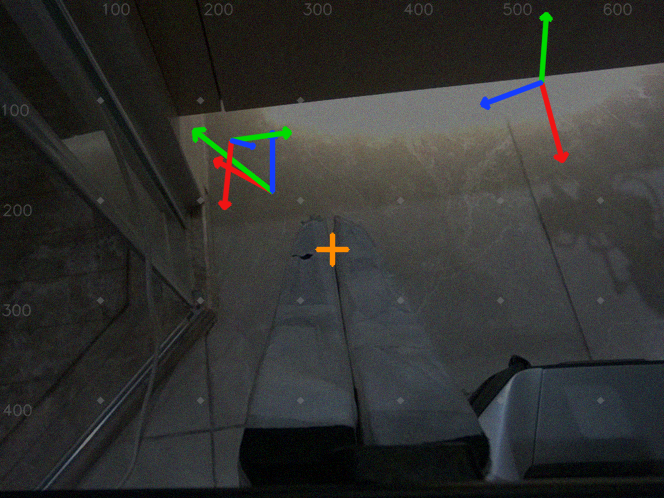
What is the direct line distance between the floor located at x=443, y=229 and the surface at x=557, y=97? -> Roughly 37.4 cm.
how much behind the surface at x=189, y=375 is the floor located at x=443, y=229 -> It's 14.5 cm deeper.
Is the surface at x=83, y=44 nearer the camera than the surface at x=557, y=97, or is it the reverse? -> That would be the surface at x=83, y=44.
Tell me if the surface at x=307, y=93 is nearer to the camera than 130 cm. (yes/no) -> yes
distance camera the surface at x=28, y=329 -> About 60.9 cm.
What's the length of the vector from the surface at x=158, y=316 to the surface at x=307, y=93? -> About 37.9 cm.
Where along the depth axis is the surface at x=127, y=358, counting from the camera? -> Somewhere near 60.7 cm.
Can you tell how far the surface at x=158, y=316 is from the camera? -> Roughly 63.2 cm.
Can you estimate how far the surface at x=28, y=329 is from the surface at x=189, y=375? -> Best guess: 24.8 cm.
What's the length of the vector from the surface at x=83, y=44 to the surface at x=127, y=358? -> Just about 42.9 cm.
